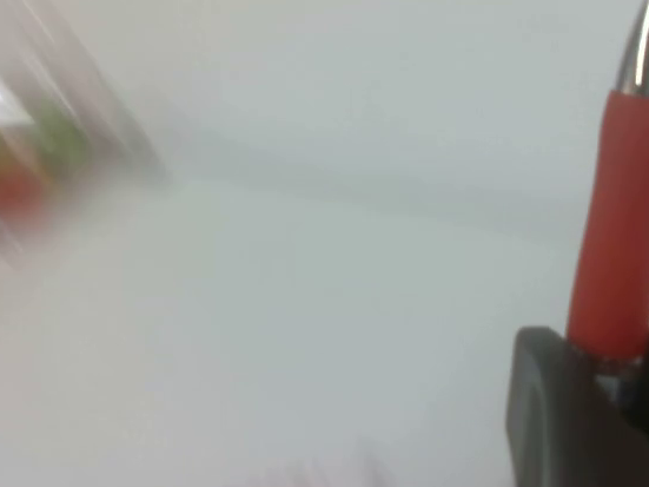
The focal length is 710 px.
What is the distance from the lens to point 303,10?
664 mm

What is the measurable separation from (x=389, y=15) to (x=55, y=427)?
0.43 meters

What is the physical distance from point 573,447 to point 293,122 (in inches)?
28.02

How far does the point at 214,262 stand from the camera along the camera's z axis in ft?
2.36

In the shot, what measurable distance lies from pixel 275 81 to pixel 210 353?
1.013ft

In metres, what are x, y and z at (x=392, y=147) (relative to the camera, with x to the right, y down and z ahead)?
(0.066, -0.093, 0.693)

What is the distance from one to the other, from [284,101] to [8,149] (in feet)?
1.35

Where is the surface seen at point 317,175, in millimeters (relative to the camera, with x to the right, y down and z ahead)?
(-8, -76, 786)

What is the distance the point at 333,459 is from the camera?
0.45 metres

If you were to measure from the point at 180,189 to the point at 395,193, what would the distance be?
31.3cm

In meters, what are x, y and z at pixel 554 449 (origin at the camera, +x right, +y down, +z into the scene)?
(0.023, 0.021, 0.074)

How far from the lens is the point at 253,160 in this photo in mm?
851

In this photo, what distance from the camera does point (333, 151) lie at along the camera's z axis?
75.0 cm

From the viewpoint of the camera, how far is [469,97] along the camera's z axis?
602 millimetres

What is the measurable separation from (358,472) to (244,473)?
0.08 metres

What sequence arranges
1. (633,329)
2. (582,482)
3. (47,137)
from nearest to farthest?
(582,482) < (633,329) < (47,137)

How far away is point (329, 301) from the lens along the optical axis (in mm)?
606

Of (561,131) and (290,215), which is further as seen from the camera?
(290,215)

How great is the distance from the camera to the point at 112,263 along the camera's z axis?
77.9 cm

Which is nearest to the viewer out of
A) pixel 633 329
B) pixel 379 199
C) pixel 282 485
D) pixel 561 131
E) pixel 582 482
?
pixel 582 482

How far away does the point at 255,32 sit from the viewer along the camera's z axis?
723 mm

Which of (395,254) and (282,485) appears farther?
(395,254)

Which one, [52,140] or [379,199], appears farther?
[52,140]
